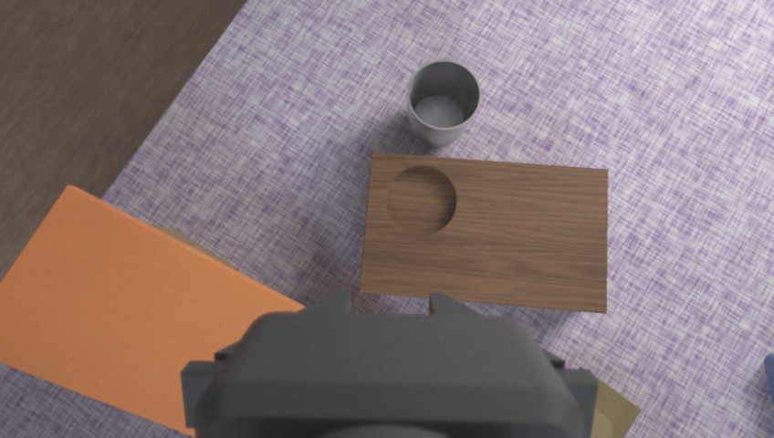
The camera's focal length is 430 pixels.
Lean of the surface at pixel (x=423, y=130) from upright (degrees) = 3
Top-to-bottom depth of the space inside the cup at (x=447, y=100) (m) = 0.043
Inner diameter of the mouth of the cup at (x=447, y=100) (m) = 0.044
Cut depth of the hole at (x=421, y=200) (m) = 0.006
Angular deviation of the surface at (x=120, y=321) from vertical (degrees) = 67
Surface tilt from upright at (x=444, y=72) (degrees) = 3
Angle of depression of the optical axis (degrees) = 82
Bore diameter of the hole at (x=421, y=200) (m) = 0.045
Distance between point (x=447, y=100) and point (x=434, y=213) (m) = 0.091
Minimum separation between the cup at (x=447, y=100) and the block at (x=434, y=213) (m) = 0.013
